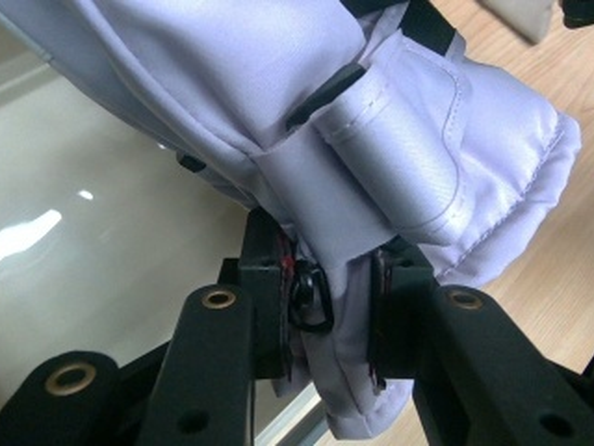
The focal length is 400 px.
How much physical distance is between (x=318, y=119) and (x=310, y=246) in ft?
0.086

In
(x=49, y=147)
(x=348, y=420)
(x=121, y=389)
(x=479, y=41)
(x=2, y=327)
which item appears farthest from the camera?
(x=479, y=41)

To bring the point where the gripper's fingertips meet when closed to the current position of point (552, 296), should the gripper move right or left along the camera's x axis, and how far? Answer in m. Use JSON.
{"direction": "right", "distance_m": 0.183}

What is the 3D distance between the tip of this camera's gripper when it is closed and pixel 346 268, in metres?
0.028

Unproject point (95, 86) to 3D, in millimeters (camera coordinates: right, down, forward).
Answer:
(-40, -27, 78)

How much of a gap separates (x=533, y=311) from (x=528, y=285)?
0.019 m

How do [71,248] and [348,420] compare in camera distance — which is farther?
[71,248]

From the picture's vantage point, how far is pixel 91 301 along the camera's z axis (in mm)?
217

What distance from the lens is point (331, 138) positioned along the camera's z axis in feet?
0.235

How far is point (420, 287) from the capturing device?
0.079 meters

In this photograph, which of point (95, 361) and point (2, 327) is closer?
point (95, 361)

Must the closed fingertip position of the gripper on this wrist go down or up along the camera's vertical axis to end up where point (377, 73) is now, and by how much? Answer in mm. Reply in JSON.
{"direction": "up", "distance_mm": 33}

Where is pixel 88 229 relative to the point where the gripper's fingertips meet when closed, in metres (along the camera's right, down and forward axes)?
(-0.125, -0.004, 0.112)

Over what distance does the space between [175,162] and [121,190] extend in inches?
1.45

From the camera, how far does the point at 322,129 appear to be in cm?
7.2

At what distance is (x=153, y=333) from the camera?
221 mm

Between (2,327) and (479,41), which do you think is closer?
(2,327)

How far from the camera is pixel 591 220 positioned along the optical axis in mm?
332

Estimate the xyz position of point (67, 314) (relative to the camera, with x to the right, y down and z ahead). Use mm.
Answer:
(-125, 50, 213)

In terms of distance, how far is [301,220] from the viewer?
0.081 metres

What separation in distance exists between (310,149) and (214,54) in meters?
0.024

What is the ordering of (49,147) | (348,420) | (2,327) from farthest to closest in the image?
(49,147) > (2,327) > (348,420)

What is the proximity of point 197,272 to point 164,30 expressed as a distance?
7.29 inches

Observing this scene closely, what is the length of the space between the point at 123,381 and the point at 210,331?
16 millimetres

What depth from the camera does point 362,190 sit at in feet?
0.261

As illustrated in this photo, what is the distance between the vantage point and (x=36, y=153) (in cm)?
22.8

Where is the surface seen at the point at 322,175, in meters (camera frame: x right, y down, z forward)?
(0.005, -0.009, 0.077)
